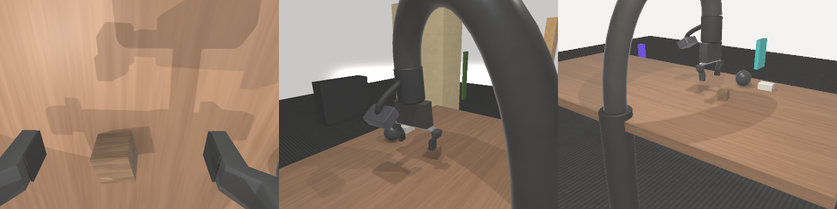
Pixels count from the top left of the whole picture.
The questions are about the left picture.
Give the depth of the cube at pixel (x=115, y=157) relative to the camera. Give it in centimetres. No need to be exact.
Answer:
17 centimetres
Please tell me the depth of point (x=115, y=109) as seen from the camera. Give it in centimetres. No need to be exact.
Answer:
18 centimetres
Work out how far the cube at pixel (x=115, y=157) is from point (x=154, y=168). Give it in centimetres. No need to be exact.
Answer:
6 centimetres
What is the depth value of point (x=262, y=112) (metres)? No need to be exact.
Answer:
0.17 metres
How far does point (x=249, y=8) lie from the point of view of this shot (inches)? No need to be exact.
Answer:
5 inches
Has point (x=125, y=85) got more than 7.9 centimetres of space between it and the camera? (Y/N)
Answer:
Y
